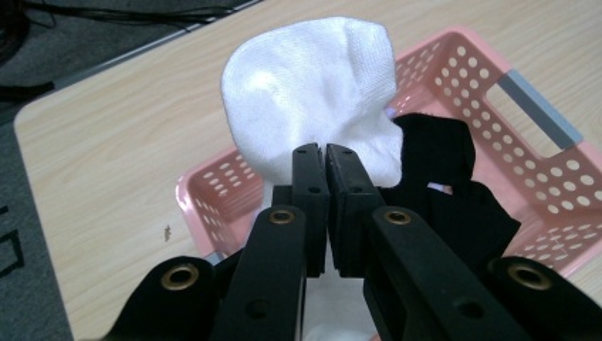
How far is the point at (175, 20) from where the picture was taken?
115.3 cm
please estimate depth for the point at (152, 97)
35.5 cm
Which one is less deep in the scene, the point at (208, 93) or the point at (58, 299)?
the point at (208, 93)
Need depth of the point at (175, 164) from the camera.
32.9 cm
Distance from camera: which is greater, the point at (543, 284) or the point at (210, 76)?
the point at (210, 76)
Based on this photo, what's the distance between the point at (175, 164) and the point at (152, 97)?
9.0 cm
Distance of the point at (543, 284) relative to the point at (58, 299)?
114.5 cm
